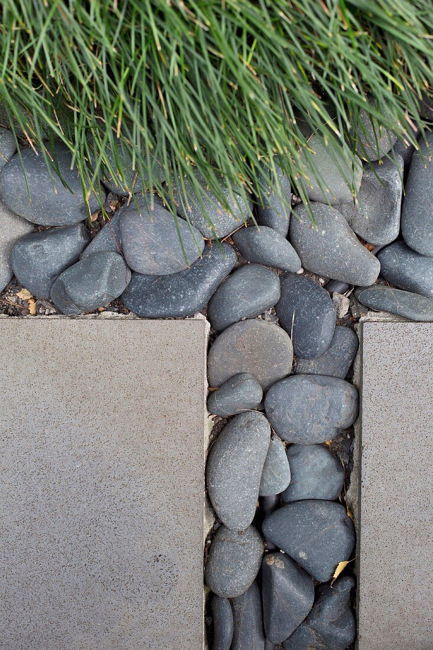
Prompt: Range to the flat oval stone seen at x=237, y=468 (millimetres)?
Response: approx. 666 millimetres

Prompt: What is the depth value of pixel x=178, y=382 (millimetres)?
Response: approx. 671 millimetres

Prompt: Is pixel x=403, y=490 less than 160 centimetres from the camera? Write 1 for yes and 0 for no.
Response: 1

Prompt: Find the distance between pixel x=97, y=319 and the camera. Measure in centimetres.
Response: approx. 68.0 centimetres

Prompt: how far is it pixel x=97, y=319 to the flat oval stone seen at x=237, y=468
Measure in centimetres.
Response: approx. 19.8 centimetres

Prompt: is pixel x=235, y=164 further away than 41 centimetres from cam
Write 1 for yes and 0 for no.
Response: 1

